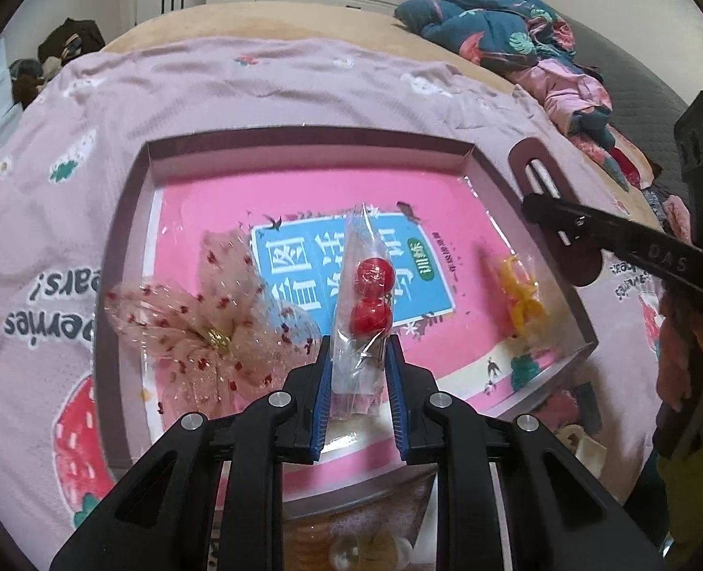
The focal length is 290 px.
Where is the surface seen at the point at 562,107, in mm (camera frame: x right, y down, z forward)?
(616, -516, 551)

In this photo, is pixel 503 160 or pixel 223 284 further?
pixel 503 160

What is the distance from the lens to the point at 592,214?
10.8cm

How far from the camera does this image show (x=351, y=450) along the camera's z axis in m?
0.128

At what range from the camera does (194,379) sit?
10.4 centimetres

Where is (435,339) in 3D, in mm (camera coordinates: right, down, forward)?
(52, 34, 172)

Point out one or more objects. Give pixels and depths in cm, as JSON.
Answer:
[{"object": "shallow brown box", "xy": [308, 135], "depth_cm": 20.1}]

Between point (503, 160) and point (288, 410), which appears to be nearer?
point (288, 410)

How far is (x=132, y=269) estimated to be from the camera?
132 millimetres

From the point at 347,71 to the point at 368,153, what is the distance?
213 mm

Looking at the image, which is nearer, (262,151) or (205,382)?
(205,382)

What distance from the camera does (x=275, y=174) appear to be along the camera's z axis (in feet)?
0.686

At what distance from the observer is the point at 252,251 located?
170 mm

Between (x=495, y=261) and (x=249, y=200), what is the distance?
0.659 feet

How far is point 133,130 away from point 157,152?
0.286ft

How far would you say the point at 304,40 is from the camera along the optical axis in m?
0.362

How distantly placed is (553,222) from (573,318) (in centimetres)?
10.5

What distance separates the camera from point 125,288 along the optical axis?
11.3 cm
